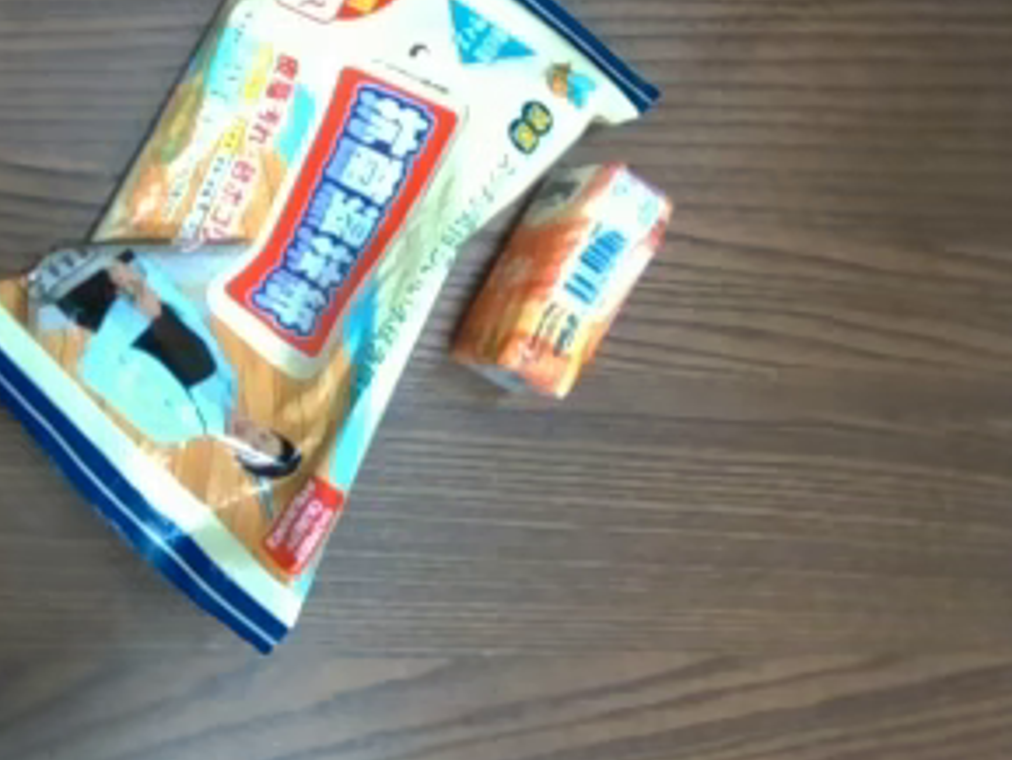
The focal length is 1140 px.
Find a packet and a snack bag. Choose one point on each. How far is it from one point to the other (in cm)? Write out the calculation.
Packet: pixel (590, 225), depth ~ 35.9 cm
Snack bag: pixel (397, 82), depth ~ 35.6 cm
Offset in the image plane ~ 7.5 cm
Depth offset = 35.9 - 35.6 = 0.3 cm
Total distance = sqrt(offset in the image plane**2 + depth offset**2) = sqrt(7.5**2 + 0.3**2) = 7.5 cm
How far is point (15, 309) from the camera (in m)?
0.318
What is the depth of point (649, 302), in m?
0.415
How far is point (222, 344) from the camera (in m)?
0.341
